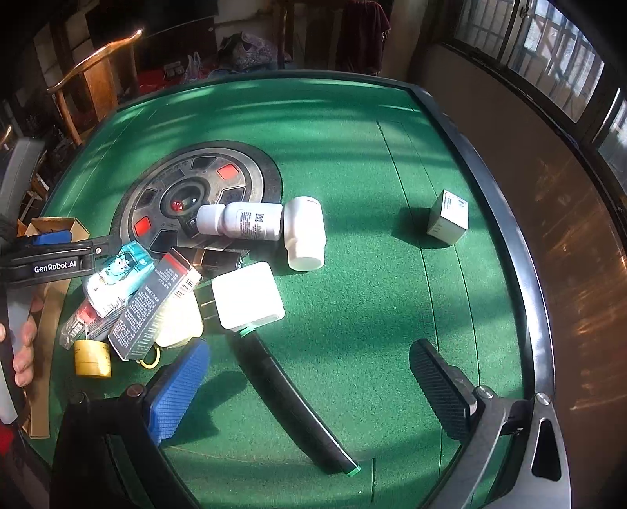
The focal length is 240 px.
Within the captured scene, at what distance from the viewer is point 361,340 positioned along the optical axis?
0.629 ft

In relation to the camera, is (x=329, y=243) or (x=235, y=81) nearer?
(x=329, y=243)

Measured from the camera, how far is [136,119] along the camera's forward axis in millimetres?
363

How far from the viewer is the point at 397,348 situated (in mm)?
189

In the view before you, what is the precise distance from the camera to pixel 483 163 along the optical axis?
31.1cm

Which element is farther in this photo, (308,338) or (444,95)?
(444,95)

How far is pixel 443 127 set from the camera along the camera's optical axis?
34.8 cm

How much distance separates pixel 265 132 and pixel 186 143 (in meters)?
0.13

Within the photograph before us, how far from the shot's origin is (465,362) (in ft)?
0.60

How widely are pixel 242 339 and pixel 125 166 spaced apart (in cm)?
35.8

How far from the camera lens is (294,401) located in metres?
0.16

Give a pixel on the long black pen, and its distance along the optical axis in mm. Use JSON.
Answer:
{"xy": [292, 396], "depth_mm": 160}

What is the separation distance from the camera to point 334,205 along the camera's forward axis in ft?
0.82

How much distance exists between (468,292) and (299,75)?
1.811 ft

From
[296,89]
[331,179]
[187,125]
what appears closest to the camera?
[331,179]

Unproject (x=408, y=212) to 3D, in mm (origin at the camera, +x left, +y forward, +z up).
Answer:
(-112, 253, 65)

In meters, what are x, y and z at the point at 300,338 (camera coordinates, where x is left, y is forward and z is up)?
(0.008, 0.191, -0.056)

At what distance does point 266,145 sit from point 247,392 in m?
0.30
